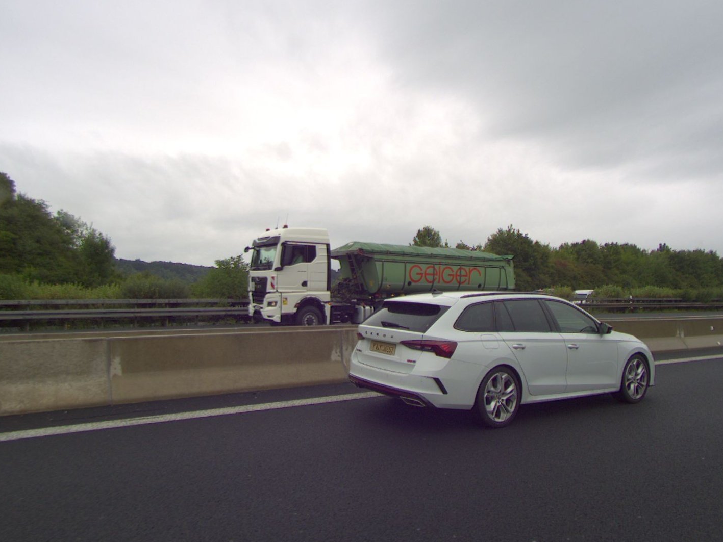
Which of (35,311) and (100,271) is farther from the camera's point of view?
(100,271)

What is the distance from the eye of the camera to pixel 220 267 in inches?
927

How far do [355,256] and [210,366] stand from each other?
1176 cm

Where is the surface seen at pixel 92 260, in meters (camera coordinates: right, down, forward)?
(-24.25, -0.95, 43.73)

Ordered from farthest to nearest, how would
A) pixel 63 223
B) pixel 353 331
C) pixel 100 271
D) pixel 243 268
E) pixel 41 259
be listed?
pixel 63 223 > pixel 100 271 > pixel 41 259 > pixel 243 268 > pixel 353 331

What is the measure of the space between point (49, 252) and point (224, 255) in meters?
26.6

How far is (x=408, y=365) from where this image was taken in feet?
16.0

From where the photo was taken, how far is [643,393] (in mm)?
7504

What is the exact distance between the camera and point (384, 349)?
4.81 m

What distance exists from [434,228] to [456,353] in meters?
70.1

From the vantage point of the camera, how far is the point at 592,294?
38431mm

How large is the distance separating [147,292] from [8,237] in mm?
26024

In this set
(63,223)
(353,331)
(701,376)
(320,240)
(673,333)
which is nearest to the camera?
(353,331)

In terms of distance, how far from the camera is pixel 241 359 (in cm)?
722

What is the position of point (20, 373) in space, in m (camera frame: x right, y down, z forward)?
(-4.04, 1.16, 5.65)

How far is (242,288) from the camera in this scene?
23.2 meters

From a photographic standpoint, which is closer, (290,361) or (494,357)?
(290,361)

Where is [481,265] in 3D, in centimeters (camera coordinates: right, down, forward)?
(508, -19, 2190)

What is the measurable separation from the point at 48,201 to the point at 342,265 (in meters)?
43.3

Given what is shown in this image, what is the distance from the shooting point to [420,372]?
4999 millimetres

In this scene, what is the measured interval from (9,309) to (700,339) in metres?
22.7

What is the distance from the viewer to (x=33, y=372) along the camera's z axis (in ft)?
18.8

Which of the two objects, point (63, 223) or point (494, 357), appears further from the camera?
point (63, 223)
